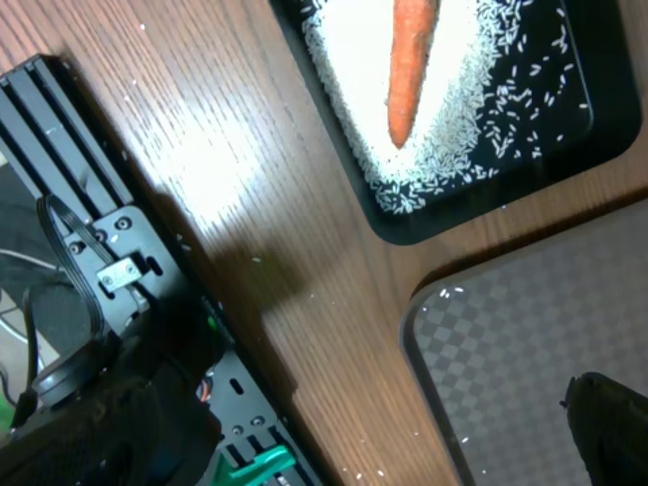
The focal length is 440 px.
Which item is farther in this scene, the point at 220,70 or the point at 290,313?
the point at 290,313

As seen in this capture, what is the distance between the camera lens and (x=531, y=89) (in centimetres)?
29.1

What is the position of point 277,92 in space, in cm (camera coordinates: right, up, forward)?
(-3.1, 10.3, 30.3)

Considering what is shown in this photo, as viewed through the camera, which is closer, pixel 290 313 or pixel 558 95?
pixel 558 95

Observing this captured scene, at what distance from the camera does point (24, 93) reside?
293 mm

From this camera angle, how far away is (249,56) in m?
0.30

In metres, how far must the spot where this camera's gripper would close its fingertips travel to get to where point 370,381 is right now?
0.29

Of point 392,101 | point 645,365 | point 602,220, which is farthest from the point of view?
point 645,365

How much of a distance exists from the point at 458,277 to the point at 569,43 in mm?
181

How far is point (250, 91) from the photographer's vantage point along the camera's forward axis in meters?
0.30

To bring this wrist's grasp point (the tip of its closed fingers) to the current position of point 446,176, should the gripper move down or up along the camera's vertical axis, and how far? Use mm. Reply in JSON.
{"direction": "up", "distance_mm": 82}

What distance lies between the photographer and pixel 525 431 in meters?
0.38

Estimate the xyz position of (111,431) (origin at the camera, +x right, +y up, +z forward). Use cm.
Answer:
(-4.0, -3.6, 8.6)

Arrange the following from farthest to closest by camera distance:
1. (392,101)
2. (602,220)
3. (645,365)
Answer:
(645,365) → (602,220) → (392,101)

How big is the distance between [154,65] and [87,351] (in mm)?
190

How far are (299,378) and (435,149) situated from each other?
0.22 metres

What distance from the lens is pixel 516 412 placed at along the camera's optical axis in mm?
373

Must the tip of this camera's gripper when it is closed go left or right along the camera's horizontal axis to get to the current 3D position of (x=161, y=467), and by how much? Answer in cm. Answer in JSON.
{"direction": "left", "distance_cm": 8.4}

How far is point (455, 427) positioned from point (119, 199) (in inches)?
12.93

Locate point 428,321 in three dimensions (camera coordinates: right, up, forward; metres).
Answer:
(0.085, -0.064, 0.350)

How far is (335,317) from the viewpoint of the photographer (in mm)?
355

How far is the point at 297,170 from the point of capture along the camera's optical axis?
1.049 ft

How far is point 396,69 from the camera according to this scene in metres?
0.28

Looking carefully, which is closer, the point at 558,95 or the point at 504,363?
the point at 558,95

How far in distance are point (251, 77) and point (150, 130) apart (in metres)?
0.08

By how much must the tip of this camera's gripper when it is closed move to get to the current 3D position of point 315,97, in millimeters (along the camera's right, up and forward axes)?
(-13, 130, 197)
